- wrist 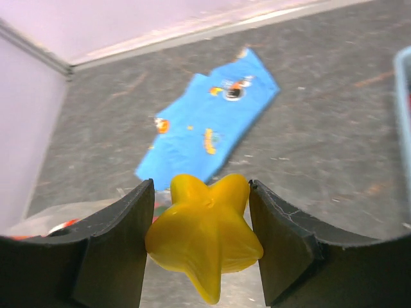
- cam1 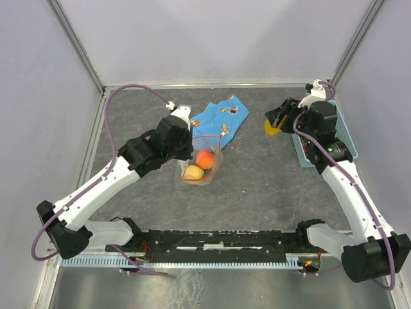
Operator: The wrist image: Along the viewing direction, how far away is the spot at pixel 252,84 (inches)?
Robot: 18.7
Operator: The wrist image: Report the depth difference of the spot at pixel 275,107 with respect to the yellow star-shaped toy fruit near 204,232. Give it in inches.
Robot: 13.5
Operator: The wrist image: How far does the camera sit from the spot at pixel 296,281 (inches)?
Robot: 2.9
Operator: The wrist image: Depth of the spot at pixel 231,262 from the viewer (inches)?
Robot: 4.3
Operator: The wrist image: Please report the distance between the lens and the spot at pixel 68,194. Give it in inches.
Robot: 25.4
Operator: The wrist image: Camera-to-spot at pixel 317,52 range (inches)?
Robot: 17.5
